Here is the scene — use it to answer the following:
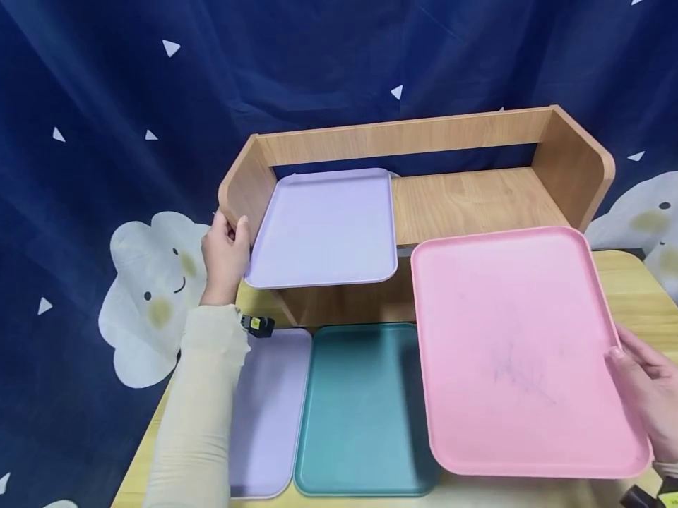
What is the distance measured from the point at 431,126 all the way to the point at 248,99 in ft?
0.971

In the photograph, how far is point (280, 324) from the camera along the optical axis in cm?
75.5

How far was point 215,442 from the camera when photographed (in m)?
0.366

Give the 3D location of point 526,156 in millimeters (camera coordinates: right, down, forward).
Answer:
(337, -195, 565)

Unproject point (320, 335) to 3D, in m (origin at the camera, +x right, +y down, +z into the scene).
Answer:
(-0.036, 0.186, 0.688)

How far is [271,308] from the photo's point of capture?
79.4 centimetres

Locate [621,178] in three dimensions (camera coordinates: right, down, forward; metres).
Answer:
(0.524, -0.157, 0.571)

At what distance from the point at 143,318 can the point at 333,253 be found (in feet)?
1.318

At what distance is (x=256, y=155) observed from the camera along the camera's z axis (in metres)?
0.566

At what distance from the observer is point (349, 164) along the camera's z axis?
0.615m

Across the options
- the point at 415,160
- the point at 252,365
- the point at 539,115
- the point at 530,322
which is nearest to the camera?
the point at 530,322

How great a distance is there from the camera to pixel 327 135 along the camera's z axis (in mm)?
553

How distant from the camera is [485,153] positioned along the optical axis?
57.0 centimetres

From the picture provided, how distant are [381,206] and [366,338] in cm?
30.6

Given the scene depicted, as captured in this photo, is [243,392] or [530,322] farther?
[243,392]

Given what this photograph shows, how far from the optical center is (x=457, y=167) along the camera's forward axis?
0.598 meters

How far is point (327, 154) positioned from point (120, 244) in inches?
15.51

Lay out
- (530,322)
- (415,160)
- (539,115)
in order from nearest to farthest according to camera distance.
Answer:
(530,322) → (539,115) → (415,160)

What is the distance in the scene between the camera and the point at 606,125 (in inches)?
20.24

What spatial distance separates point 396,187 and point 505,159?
204 mm

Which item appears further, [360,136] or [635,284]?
[635,284]

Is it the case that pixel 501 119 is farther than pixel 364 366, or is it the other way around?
pixel 364 366

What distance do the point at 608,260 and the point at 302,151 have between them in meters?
0.699
